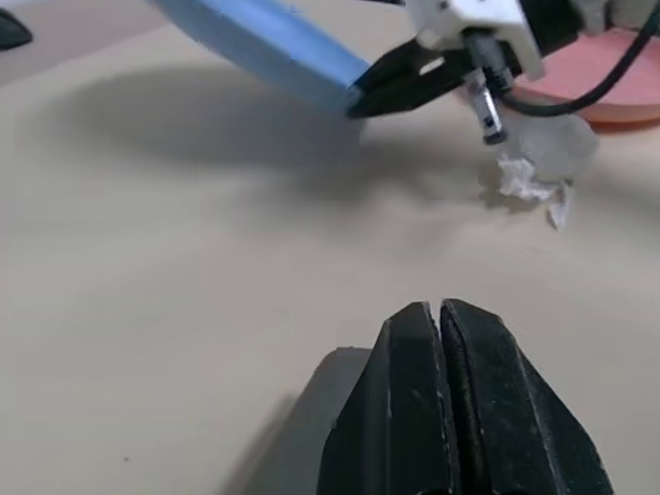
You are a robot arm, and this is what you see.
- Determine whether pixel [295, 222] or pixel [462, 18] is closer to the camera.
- pixel [462, 18]
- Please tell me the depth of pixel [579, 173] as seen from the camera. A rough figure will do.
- 344 mm
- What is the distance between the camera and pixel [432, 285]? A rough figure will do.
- 268 mm
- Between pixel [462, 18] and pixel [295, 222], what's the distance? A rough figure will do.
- 133 mm
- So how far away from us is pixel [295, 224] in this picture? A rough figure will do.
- 311 mm
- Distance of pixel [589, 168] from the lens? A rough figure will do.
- 348 mm
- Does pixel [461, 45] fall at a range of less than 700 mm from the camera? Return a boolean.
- true
